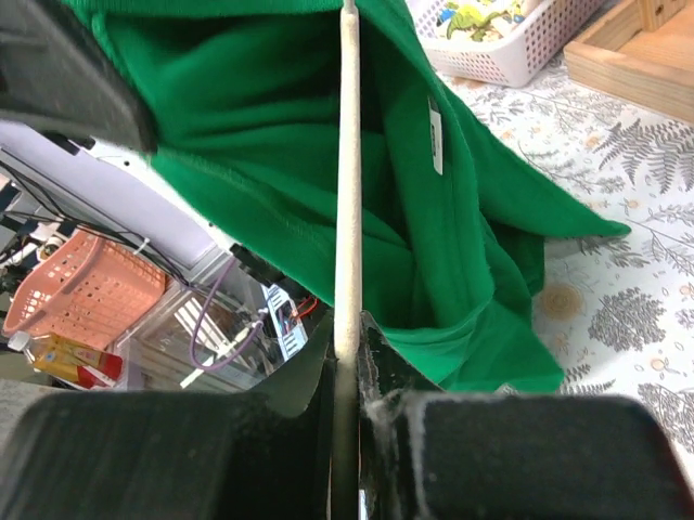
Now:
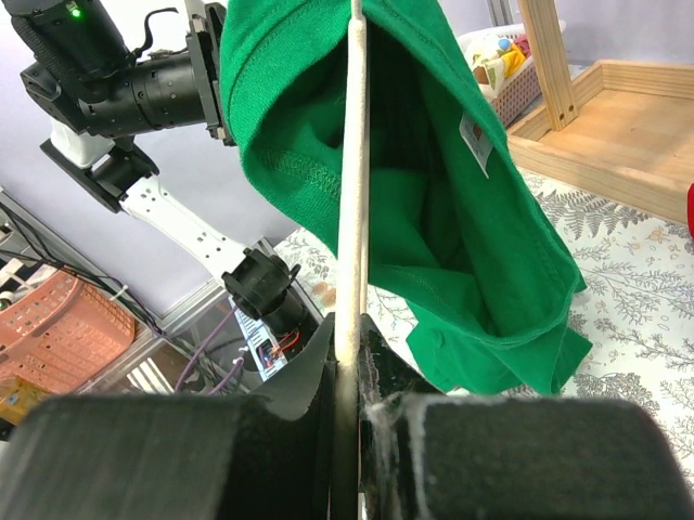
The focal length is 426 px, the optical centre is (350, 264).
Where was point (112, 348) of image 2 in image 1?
[143, 300]
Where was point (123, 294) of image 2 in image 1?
[145, 247]
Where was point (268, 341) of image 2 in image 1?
[288, 303]
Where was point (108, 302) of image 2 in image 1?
[133, 256]
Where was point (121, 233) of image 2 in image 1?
[134, 185]
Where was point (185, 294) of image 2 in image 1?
[211, 243]
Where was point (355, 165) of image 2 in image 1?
moved
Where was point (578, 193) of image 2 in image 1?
[672, 125]
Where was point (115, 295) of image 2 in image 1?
[138, 249]
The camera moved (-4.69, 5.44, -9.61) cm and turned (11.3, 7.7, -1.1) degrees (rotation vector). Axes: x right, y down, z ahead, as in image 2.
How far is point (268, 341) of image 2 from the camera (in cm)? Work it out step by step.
Same point in image 1: (288, 303)
Lens distortion: small
Without the rotation = (288, 303) rotated by (-11.3, -7.7, 1.1) degrees = (222, 391)
Parallax in y = 391 − 341 = 50 px
Pixels from centre = 391 − 264 = 127 px
Depth = (focal length × move down − pixels from centre × move ahead) ÷ parallax = (426 × 5.44 − 127 × (-9.61)) ÷ 50 = (2317.44 − (-1220.47)) ÷ 50 = 3537.91 ÷ 50 = 70.8 cm
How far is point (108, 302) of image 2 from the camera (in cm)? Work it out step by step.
Same point in image 1: (133, 256)
Lens distortion: small
Without the rotation = (133, 256) rotated by (-11.3, -7.7, 1.1) degrees = (50, 339)
Parallax in x = 50 − 108 = -58 px
Pixels from centre = 50 − 350 = -300 px
Depth = (focal length × move right − pixels from centre × move ahead) ÷ parallax = (426 × (-4.69) − (-300) × (-9.61)) ÷ (-58) = (-1997.94 − 2883) ÷ (-58) = -4880.94 ÷ (-58) = 84.2 cm
